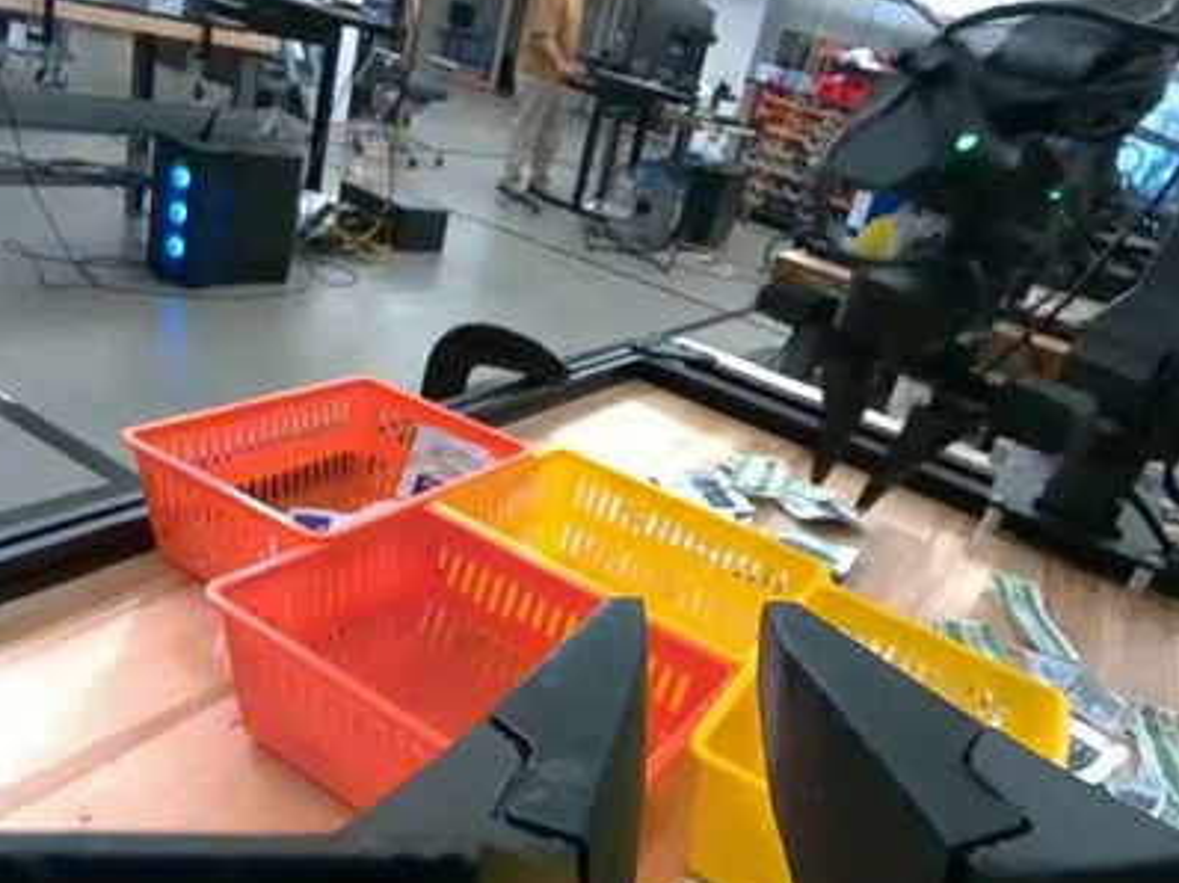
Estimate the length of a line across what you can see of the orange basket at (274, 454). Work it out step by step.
Physical size ≈ 15.7 cm
Edge pixels: (149, 509), (462, 418)
Apparent size = √((462 − 149)² + (509 − 418)²) = 326 px
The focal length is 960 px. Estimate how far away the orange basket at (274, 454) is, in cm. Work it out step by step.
Depth = focal length × physical size / apparent size = 960 × 15.7 / 326 = 46.2 cm
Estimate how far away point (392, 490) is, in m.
0.507
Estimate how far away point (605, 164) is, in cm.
408.4
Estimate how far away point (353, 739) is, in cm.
29.7
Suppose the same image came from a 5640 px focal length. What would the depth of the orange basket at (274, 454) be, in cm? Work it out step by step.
Depth = focal length × physical size / apparent size = 5640 × 15.7 / 326 = 271.6 cm
